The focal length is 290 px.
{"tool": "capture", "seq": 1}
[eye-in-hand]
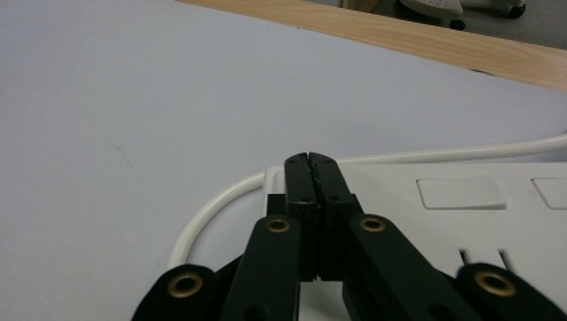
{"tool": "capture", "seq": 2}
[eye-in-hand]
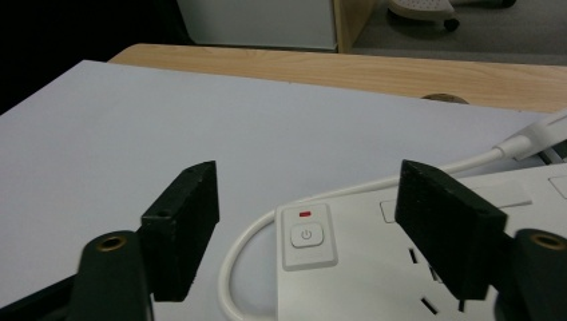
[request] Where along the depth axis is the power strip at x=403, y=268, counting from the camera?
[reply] 140 millimetres
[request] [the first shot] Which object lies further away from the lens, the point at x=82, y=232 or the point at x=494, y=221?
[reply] the point at x=82, y=232
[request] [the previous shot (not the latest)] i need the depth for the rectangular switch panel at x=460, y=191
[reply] 111 millimetres
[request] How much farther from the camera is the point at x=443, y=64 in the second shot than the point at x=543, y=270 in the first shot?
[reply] 224 millimetres
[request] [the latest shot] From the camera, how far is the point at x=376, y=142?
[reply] 231 millimetres
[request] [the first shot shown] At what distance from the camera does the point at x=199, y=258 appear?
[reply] 126 millimetres
